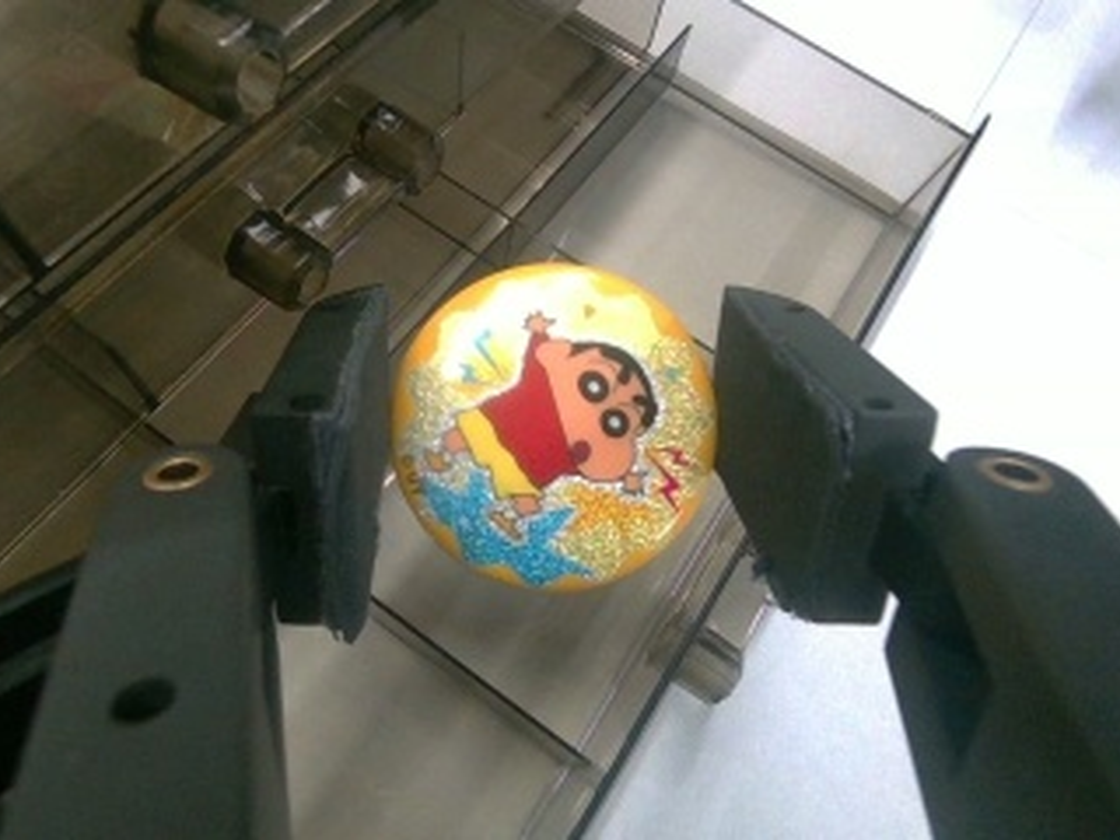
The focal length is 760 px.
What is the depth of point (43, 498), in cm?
9.8
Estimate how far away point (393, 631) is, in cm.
13.4
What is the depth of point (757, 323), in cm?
9.1
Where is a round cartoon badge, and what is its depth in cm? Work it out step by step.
Position in the image: (551, 425)
Opposite edges: (554, 264), (554, 589)
Span in pixels = 589 - 264 = 325 px
Real span: about 4.0 cm
Depth = focal length * real span / span in pixels = 760 * 4.0 / 325 = 9.4 cm
